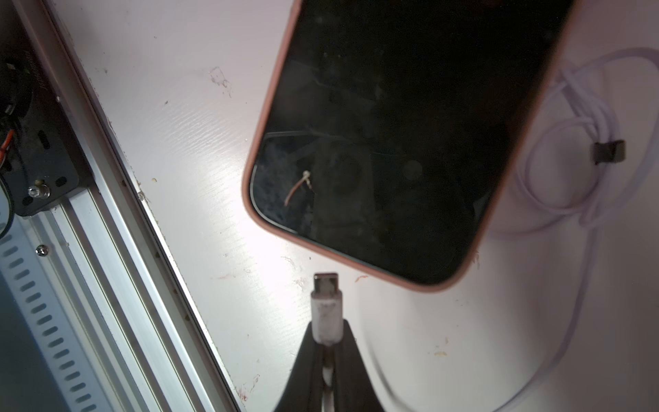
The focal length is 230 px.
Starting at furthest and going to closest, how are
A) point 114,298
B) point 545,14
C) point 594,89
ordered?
point 114,298 → point 594,89 → point 545,14

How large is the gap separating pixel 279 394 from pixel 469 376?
6.57 inches

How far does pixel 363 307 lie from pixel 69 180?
0.27 m

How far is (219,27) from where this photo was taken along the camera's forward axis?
0.620 feet

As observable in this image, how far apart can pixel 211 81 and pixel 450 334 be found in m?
0.28

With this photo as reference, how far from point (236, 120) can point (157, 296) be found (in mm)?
161

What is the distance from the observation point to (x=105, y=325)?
208 millimetres

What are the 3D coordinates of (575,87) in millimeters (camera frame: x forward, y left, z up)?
(173, -188, 80)

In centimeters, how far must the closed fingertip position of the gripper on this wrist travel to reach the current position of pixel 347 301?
10.9

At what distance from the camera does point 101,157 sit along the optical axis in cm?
19.7

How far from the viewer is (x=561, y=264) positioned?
0.19 m

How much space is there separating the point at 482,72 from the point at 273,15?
180mm

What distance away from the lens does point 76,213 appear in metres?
0.20

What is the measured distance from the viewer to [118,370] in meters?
0.21

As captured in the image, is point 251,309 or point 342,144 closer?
point 342,144

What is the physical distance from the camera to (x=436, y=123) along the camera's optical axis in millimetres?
72

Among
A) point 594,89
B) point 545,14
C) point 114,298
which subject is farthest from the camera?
point 114,298

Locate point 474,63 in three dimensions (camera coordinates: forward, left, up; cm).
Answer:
(7.0, -4.5, 3.9)

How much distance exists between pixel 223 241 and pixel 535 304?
0.27 meters

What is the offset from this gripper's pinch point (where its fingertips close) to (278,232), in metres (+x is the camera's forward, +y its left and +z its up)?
(-0.018, 0.016, 0.041)

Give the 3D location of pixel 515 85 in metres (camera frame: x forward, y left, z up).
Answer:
(0.068, -0.056, 0.032)

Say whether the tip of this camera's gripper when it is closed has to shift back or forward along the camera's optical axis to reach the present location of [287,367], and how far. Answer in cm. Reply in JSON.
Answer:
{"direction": "forward", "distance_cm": 11.1}

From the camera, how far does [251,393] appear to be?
21.0cm

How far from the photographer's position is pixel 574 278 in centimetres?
18.8

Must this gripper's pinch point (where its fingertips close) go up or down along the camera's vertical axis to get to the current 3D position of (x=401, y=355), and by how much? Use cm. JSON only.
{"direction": "down", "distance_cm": 7.3}

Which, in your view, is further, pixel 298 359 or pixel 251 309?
pixel 251 309
